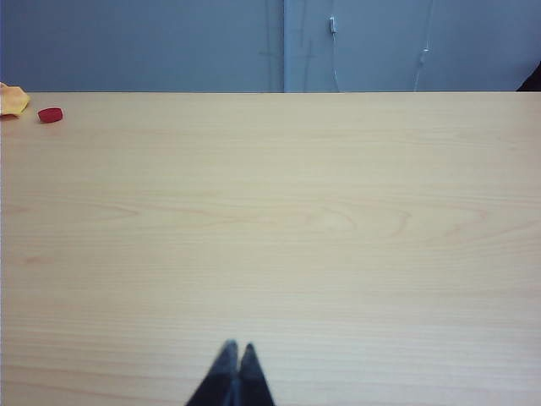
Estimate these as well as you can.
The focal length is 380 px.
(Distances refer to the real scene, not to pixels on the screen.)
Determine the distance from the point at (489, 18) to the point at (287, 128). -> Just about 158.2 cm.
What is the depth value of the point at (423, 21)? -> Its depth is about 167.7 cm.
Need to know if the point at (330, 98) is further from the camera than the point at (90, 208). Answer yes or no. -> Yes
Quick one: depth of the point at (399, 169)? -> It's about 44.6 cm away.
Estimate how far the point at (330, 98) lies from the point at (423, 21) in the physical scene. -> About 130.7 cm.
